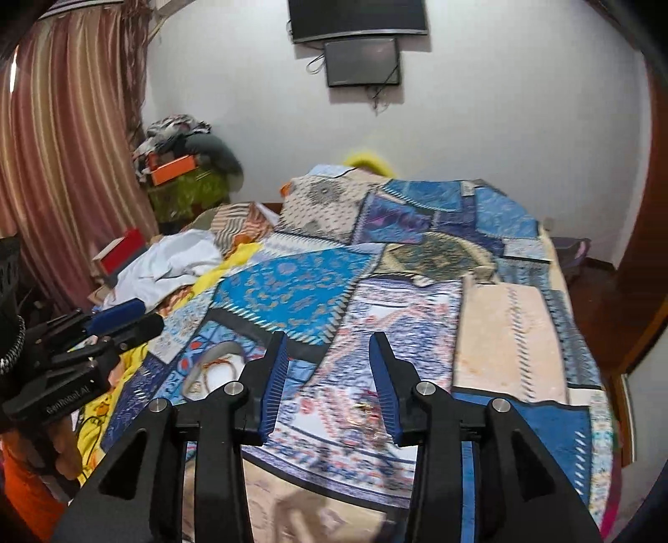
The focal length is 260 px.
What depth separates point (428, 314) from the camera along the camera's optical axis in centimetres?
29.0

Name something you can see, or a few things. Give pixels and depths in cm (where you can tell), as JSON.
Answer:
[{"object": "striped curtain", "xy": [63, 167]}, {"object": "box", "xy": [213, 370], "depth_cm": 28.3}]

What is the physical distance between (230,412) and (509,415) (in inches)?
3.38

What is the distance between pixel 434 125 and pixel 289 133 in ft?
2.843

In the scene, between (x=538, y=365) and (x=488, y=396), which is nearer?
(x=488, y=396)

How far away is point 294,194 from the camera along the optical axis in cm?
71.7

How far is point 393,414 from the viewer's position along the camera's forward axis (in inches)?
2.87

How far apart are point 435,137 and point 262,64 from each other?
1.130 meters

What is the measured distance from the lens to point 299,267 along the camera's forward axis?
45.9 cm

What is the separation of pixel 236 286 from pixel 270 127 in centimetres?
141.6

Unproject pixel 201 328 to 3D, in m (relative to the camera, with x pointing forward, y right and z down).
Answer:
(0.362, -0.193, 0.080)

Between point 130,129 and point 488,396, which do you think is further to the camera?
point 130,129

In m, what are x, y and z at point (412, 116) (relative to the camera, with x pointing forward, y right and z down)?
(1.152, 0.473, -0.872)

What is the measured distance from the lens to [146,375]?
0.333 meters

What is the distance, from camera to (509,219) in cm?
58.6

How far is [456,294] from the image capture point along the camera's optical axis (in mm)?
316

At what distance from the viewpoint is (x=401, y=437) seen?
64mm

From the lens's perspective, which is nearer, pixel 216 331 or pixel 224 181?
pixel 216 331
